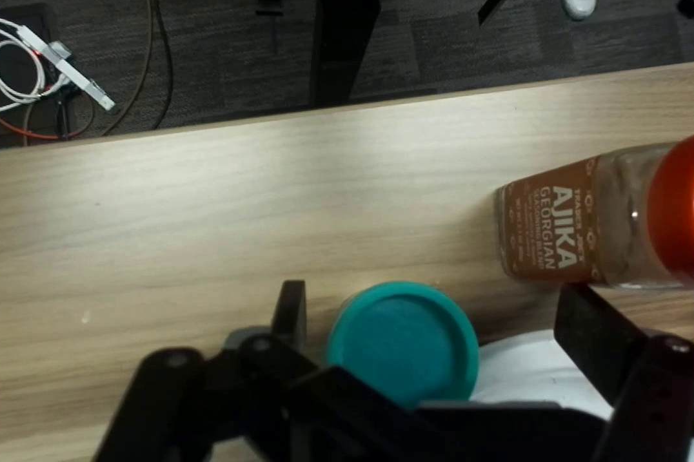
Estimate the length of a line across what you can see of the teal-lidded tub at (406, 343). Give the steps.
Physical span: about 5.0 cm
Edge pixels: (345, 306), (476, 380)
Apparent span = sqrt((476 - 345)^2 + (380 - 306)^2) = 150 px
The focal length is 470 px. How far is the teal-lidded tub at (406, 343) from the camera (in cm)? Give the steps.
Depth = focal length * physical span / apparent span = 470 * 5.0 / 150 = 15.7 cm
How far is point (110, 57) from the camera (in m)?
1.279
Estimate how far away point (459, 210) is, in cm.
21.3
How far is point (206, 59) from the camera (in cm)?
129.9
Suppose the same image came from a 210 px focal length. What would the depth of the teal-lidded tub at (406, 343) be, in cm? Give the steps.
Depth = focal length * physical span / apparent span = 210 * 5.0 / 150 = 7.0 cm
